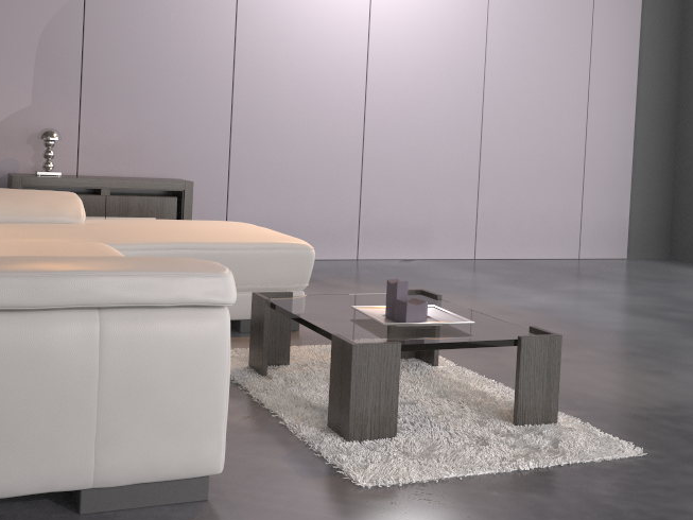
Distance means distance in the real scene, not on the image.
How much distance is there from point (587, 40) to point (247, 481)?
6.05 m

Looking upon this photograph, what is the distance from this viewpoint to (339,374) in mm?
2688

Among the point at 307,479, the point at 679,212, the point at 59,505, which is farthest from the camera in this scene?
the point at 679,212

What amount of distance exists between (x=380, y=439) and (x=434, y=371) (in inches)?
34.3

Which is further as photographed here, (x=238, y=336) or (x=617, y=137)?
(x=617, y=137)

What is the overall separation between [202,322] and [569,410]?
1.48 m

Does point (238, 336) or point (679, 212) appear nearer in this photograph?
point (238, 336)

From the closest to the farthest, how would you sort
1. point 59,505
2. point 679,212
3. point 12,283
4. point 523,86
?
point 12,283, point 59,505, point 523,86, point 679,212

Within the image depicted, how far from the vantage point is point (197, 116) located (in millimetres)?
6313

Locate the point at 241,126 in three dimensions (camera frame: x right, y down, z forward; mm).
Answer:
(-723, -917, 6442)

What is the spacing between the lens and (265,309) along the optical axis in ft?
10.8

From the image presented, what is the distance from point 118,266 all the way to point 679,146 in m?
6.85

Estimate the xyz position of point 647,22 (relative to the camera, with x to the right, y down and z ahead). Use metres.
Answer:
(2.55, -2.00, 7.73)

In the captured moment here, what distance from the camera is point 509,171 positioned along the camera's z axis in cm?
734

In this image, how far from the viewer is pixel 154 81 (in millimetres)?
6167

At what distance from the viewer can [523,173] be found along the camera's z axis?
7.40 meters

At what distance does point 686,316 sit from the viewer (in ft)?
16.7

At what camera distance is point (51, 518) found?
2.08 meters

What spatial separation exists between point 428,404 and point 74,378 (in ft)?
4.39

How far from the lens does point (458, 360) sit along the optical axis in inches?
148

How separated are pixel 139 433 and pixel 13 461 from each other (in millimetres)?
257

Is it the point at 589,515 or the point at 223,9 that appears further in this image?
the point at 223,9

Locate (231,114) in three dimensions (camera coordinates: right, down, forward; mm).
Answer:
(-786, -1001, 6410)
